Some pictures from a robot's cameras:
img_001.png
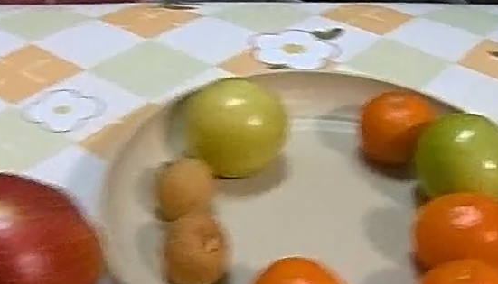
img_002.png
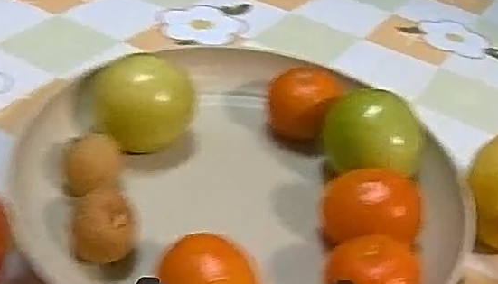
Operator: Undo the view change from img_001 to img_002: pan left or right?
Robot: Left
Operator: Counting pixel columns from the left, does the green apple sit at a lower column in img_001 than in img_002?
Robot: No
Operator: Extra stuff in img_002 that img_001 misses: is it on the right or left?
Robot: Right
